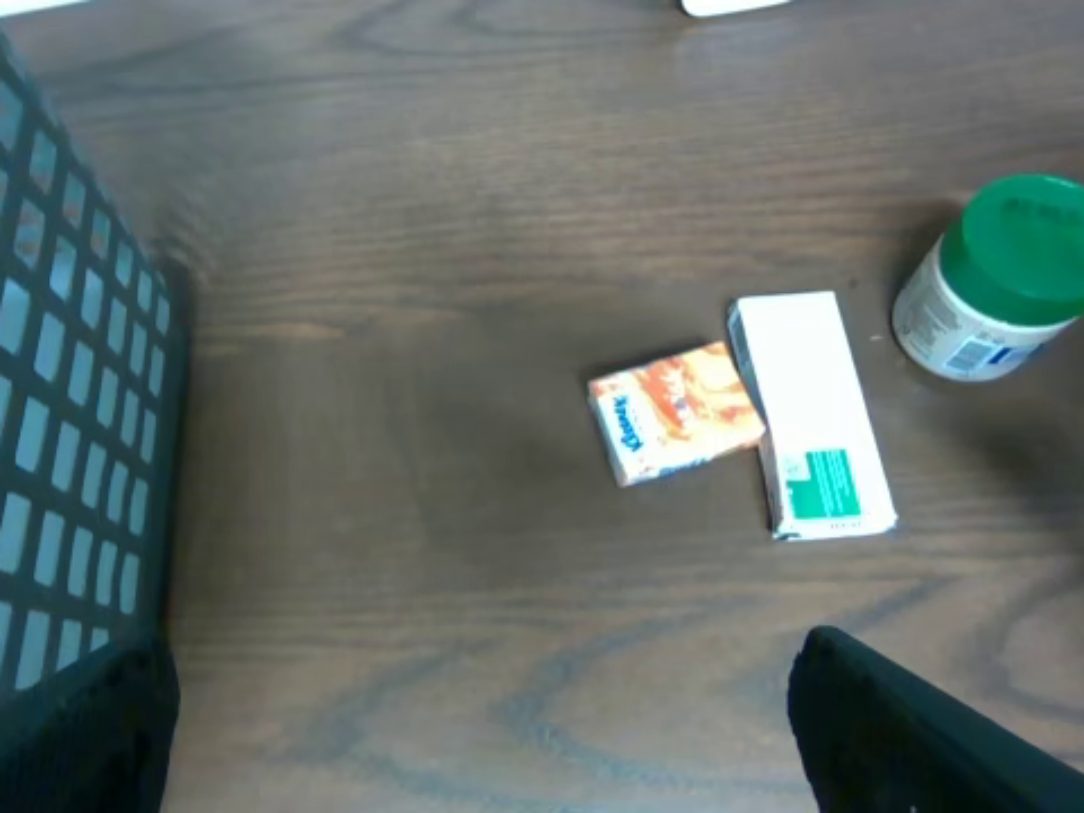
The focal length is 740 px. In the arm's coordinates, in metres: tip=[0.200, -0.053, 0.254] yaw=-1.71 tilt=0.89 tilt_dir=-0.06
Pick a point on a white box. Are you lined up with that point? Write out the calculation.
White box: pixel (829, 500)
Spot straight below the gripper: (535, 722)
Error right in the picture ≈ 0.140 m
Error up in the picture ≈ 0.095 m
Picture right, in the arm's axes = (cos(yaw), sin(yaw)) = (cos(-1.71), sin(-1.71)) = (-0.139, -0.990)
Picture up, in the arm's axes = (-sin(yaw), cos(yaw)) = (0.990, -0.139)
Move = error right * picture right + error up * picture up = 0.140 * (-0.139, -0.990) + 0.095 * (0.990, -0.139) = (0.075, -0.152) m
New position = tip + move = (0.200, -0.053) + (0.075, -0.152) = (0.275, -0.205) m
Distance to move = sqrt(0.075^2 + (-0.152)^2) = 0.169 m
Lined up (within 0.02 m)? 0.169 >= 0.02, so no
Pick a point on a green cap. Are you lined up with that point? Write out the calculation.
Green cap: pixel (1035, 251)
Spot straight below the gripper: (535, 722)
Error right in the picture ≈ 0.222 m
Error up in the picture ≈ 0.184 m
Picture right, in the arm's axes = (cos(yaw), sin(yaw)) = (cos(-1.71), sin(-1.71)) = (-0.139, -0.990)
Picture up, in the arm's axes = (-sin(yaw), cos(yaw)) = (0.990, -0.139)
Move = error right * picture right + error up * picture up = 0.222 * (-0.139, -0.990) + 0.184 * (0.990, -0.139) = (0.151, -0.245) m
New position = tip + move = (0.200, -0.053) + (0.151, -0.245) = (0.351, -0.298) m
Distance to move = sqrt(0.151^2 + (-0.245)^2) = 0.288 m
Lined up (within 0.02 m)? 0.288 >= 0.02, so no
